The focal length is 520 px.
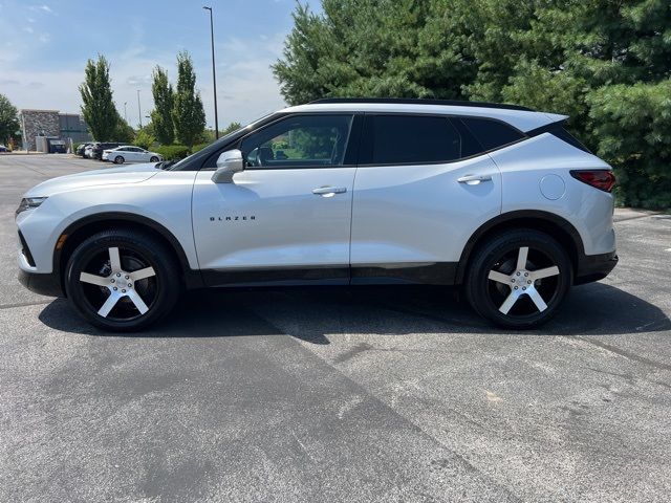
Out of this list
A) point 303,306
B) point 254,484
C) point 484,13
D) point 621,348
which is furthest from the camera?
point 484,13

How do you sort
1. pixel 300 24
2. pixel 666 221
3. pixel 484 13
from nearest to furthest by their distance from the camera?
1. pixel 666 221
2. pixel 484 13
3. pixel 300 24

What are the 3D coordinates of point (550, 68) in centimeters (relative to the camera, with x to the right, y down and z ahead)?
(534, -454, 1287)

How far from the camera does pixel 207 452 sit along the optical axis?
264cm

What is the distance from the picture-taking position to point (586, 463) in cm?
257

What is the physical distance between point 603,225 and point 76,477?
4031mm

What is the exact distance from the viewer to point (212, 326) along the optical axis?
437 centimetres

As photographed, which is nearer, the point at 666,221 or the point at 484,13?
the point at 666,221

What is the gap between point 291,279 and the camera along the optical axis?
4.14 metres

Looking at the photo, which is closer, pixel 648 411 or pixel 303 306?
pixel 648 411

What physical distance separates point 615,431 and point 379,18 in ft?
58.2

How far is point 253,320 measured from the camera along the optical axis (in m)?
4.52

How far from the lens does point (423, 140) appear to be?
13.8ft

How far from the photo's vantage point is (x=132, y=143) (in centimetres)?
6319

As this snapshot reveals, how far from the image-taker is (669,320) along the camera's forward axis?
14.9 feet

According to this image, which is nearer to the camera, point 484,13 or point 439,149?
point 439,149

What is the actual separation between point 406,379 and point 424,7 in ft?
54.0

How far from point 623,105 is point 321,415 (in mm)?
9850

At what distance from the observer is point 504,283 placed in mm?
4254

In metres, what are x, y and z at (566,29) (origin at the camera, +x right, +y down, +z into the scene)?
(5.42, -5.20, 12.17)

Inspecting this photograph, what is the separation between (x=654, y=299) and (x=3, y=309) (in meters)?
6.22

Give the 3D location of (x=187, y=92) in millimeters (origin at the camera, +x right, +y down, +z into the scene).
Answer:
(-10705, -11461, 37438)

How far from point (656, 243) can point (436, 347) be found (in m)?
5.64
